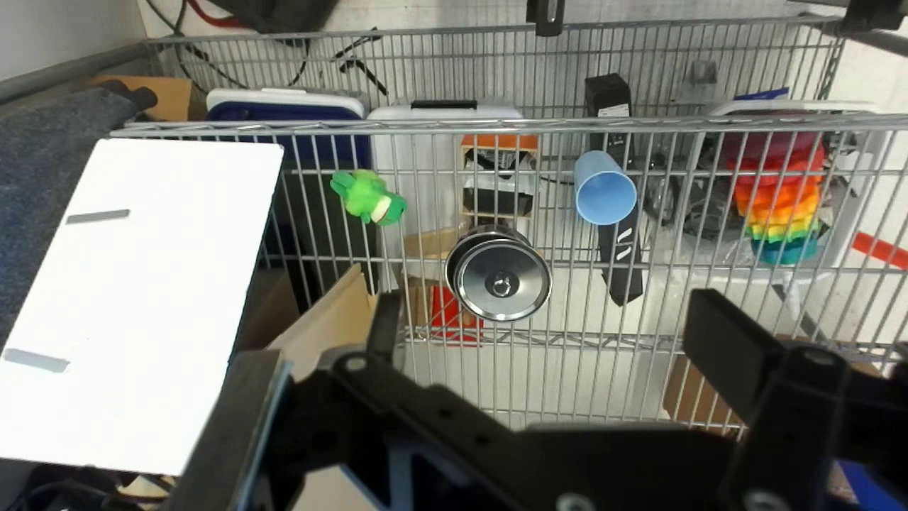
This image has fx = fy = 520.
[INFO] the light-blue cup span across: 5.0 centimetres
